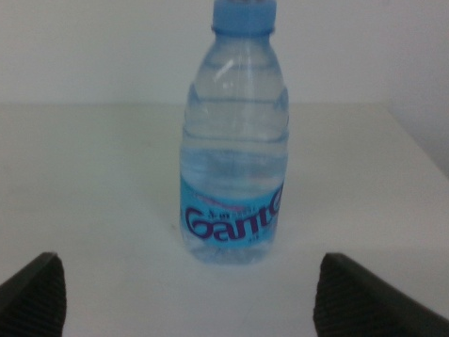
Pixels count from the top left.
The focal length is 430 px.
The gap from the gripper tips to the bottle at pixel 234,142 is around 121 millimetres.
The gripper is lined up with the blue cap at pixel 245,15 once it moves 28 millimetres to the right and 68 millimetres up.
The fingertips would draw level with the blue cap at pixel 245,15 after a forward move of 106 millimetres.
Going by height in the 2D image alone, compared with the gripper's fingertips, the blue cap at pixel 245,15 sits higher.
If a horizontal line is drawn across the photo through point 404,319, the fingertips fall above it.
